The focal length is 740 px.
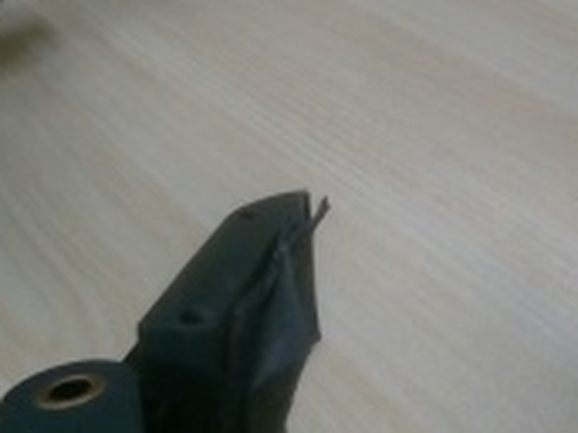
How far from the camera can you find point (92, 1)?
29.5cm

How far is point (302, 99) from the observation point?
21.7 cm

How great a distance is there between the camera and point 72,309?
8.25 inches

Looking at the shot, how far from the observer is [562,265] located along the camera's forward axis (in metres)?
0.153

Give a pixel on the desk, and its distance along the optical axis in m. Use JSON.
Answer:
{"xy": [498, 106], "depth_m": 0.185}

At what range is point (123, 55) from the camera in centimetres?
26.7

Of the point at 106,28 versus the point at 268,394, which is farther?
the point at 106,28

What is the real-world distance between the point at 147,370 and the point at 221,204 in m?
0.138

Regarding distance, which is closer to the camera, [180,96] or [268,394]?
[268,394]

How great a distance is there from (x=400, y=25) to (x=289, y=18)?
41 mm

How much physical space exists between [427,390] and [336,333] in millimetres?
27

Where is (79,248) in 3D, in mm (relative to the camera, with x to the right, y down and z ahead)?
(-56, 9, 221)

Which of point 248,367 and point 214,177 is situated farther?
point 214,177

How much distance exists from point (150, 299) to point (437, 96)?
0.301 feet

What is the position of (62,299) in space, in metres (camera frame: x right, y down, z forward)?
(-0.058, 0.022, 0.213)

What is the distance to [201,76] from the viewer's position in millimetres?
243

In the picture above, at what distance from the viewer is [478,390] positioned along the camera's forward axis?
147mm

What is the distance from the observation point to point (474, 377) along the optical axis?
0.490 feet
